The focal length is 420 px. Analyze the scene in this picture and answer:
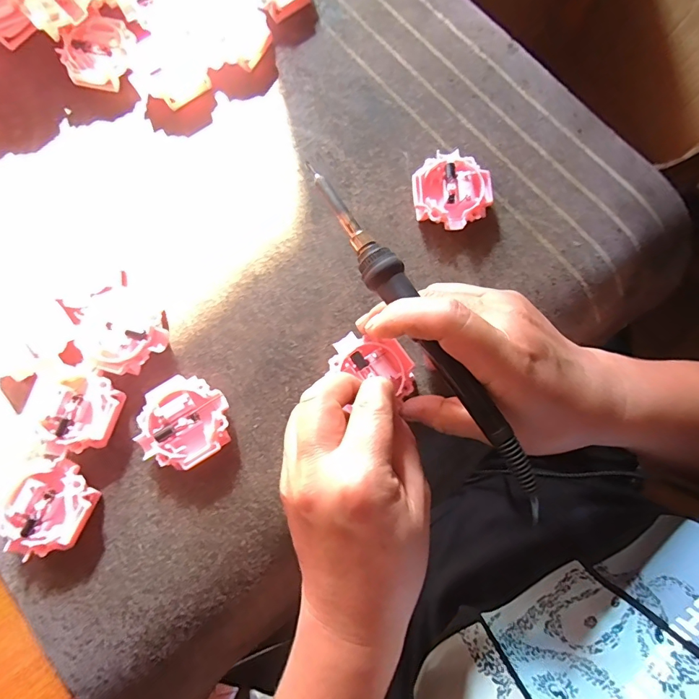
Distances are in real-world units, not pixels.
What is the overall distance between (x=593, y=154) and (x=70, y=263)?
375mm

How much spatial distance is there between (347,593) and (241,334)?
164 mm

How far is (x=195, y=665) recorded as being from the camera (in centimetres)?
25.8

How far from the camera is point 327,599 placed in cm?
20.8

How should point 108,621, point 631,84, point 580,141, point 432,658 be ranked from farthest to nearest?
point 631,84, point 580,141, point 432,658, point 108,621

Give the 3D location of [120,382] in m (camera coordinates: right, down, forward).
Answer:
(-0.146, 0.021, 0.269)

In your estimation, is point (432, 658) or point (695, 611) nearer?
point (695, 611)

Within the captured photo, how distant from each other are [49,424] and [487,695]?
0.30 metres

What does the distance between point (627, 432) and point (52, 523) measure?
335 millimetres

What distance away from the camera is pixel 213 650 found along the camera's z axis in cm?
26.1

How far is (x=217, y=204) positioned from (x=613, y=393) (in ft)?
0.91

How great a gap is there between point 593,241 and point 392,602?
0.855 ft

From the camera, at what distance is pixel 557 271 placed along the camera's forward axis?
28.5cm

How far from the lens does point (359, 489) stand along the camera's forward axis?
188 millimetres

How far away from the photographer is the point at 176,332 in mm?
279

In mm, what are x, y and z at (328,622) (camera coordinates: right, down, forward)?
(-10, 136, 210)

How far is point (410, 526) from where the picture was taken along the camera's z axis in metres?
0.20

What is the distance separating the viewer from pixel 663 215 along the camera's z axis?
0.976 ft

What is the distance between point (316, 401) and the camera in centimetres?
21.5

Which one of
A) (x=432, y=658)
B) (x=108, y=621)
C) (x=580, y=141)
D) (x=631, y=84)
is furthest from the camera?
(x=631, y=84)

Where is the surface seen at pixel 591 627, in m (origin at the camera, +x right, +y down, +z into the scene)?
(0.143, 0.164, 0.249)

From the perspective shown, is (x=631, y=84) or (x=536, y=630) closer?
(x=536, y=630)

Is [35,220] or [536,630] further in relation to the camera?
[35,220]
